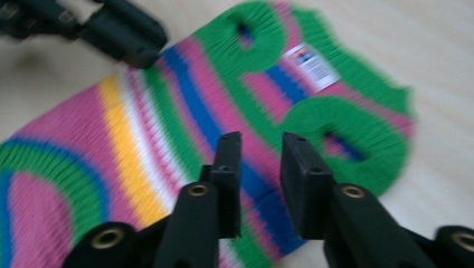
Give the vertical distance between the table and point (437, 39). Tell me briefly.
It's 0.0 centimetres up.
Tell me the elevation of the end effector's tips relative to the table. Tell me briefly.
The drop is 3.8 centimetres.
